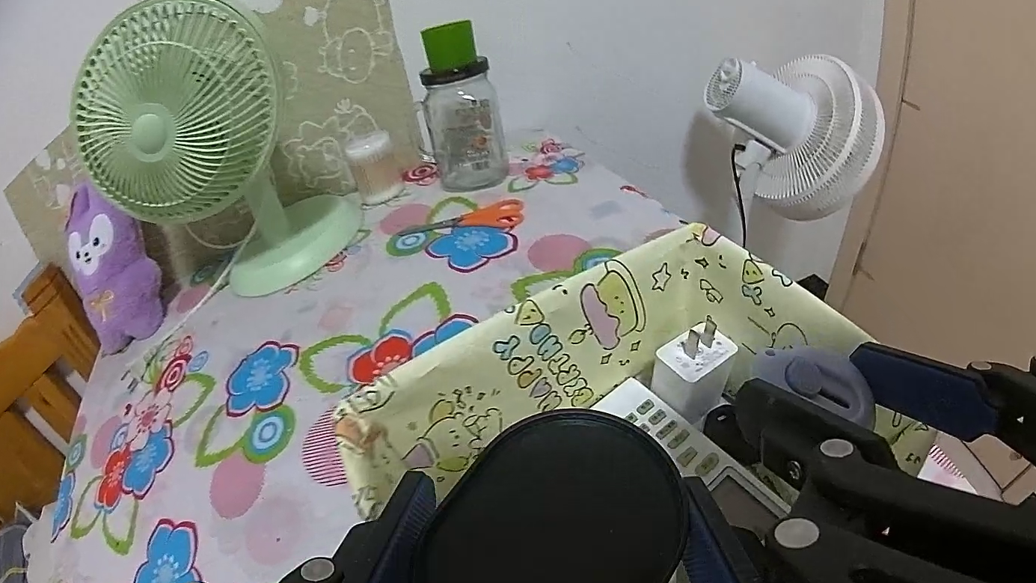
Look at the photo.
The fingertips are 0.10m off the table.
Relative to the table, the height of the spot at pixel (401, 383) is 0.10m.
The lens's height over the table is 0.22m.
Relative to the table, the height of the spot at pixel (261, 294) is 0.00m.
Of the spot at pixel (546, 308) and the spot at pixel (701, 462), the spot at pixel (546, 308) is higher.
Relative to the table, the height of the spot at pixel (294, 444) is 0.00m.
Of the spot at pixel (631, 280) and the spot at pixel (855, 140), the spot at pixel (855, 140) is lower.
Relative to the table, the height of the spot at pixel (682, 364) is 0.05m.
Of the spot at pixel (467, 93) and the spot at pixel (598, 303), the spot at pixel (598, 303) is lower.
